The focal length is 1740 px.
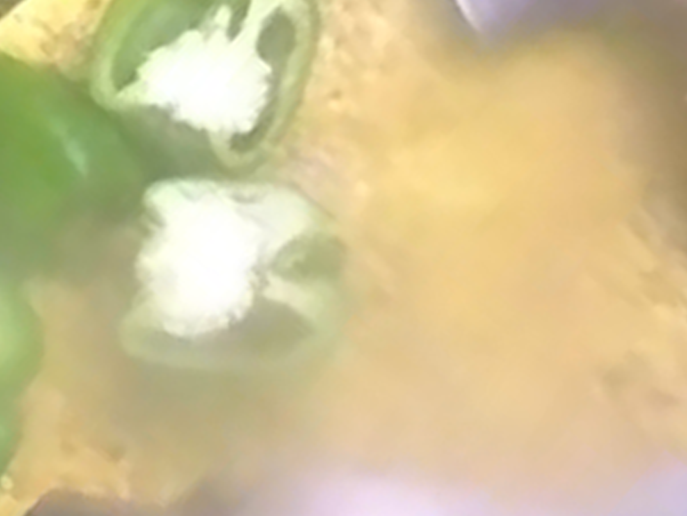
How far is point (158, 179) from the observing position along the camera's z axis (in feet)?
1.66

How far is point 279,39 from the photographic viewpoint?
0.51 meters

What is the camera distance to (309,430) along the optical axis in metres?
0.51

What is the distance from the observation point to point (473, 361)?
0.51 m

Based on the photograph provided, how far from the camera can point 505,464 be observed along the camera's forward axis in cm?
50.2

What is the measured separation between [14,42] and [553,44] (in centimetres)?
16.5

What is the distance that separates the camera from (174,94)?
507 mm

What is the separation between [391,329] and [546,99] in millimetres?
84

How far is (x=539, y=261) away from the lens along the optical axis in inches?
20.61

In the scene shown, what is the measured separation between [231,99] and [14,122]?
6.4 centimetres

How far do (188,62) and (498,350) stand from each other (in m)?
0.12

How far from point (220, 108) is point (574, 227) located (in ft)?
0.37

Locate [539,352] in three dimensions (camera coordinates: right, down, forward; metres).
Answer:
(0.058, 0.028, 0.514)

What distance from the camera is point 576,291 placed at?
0.52 meters

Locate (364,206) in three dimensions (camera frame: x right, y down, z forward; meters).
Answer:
(0.006, -0.016, 0.531)

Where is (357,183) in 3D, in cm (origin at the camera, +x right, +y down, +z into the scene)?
(0.4, -2.2, 53.2)

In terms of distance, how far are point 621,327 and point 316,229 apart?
0.311ft

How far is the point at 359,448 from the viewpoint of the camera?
1.648ft
